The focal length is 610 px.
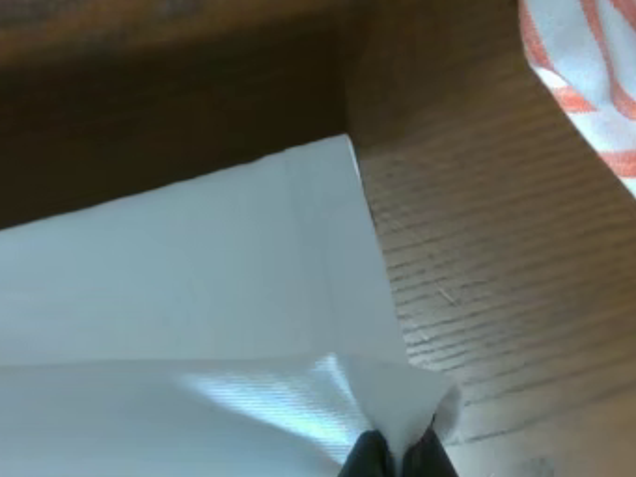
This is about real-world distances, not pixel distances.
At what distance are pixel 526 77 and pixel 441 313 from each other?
84 mm

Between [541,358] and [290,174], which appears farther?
[541,358]

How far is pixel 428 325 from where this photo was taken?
0.210 metres

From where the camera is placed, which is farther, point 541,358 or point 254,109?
point 541,358

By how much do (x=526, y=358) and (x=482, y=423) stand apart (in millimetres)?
33

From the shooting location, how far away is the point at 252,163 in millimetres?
193

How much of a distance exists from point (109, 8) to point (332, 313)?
0.356ft

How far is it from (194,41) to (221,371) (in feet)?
0.315

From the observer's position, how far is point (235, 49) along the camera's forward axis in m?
0.181

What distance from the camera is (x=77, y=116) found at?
193 millimetres

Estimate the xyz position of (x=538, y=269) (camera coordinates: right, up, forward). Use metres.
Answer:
(0.075, -0.010, 0.199)

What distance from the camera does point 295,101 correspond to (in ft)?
0.608

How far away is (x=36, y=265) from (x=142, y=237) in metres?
0.034

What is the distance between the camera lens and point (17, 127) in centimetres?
19.6

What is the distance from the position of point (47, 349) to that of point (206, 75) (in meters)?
0.097

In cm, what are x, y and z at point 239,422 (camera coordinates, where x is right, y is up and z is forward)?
(-2.2, -5.2, 17.5)

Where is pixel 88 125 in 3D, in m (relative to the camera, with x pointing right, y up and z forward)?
(-0.068, 0.034, 0.194)

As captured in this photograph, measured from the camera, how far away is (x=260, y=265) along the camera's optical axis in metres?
0.188

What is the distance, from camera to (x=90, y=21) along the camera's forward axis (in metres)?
0.182

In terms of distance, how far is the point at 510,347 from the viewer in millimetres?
211

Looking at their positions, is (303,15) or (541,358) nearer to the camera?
(303,15)
